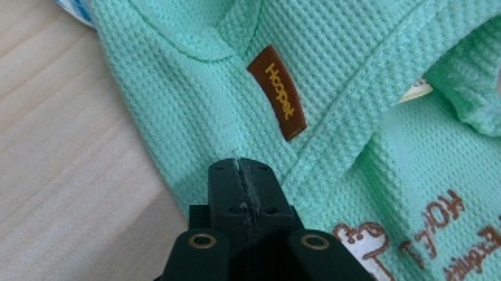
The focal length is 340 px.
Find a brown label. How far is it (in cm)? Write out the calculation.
Position in the image: (269, 69)
Edge pixels: (259, 54), (300, 131)
Apparent size = sqrt((300 - 259)**2 + (131 - 54)**2) = 87 px
Real size ~ 2.8 cm
Depth = focal length * real size / apparent size = 340 * 2.8 / 87 = 10.9 cm
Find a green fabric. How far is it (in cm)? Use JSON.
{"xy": [416, 168], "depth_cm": 12.6}
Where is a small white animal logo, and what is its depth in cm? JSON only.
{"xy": [366, 241], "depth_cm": 11.6}
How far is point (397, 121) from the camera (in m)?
0.131
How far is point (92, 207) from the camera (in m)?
0.110
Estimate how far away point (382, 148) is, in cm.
12.0
